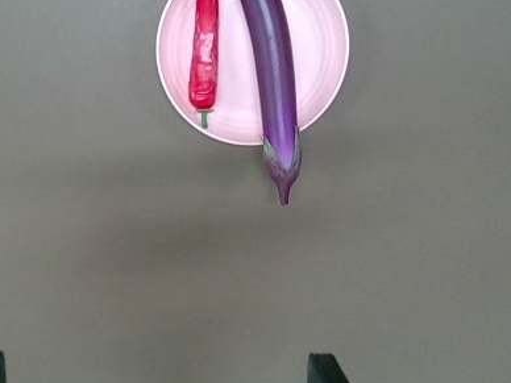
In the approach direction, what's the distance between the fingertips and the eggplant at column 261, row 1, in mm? I'd say 346 millimeters.
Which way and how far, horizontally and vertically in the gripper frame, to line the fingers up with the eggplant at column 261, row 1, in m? Move the gripper 0.077 meters to the right and 0.196 meters up.
